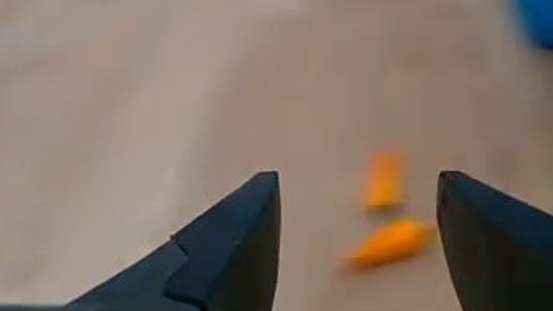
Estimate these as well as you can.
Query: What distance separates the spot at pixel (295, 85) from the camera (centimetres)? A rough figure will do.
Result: 35
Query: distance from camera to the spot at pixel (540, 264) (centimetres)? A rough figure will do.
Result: 7
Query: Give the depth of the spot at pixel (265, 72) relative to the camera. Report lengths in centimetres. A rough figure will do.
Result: 35
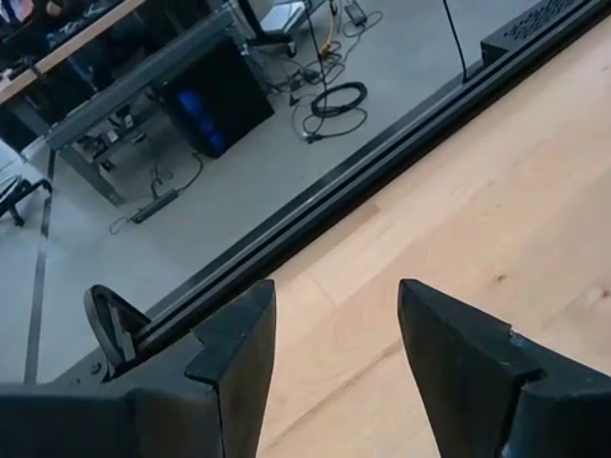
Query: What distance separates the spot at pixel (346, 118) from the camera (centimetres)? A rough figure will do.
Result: 198
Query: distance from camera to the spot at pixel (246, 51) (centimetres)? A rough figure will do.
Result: 227
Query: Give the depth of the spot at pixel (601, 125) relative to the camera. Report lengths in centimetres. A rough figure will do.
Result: 28
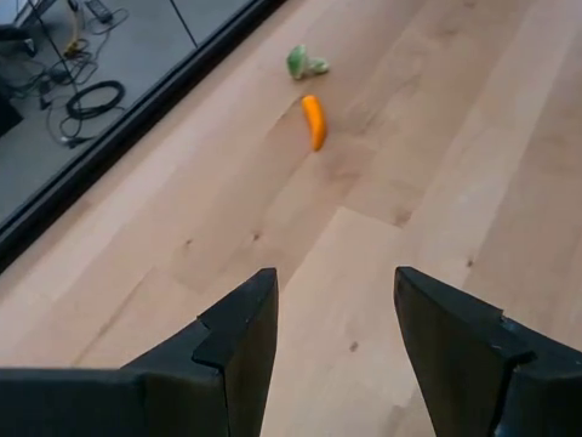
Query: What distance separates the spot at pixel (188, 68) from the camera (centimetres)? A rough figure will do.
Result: 38
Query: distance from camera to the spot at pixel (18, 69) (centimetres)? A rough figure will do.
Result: 229
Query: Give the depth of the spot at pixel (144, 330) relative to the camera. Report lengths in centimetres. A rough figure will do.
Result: 25
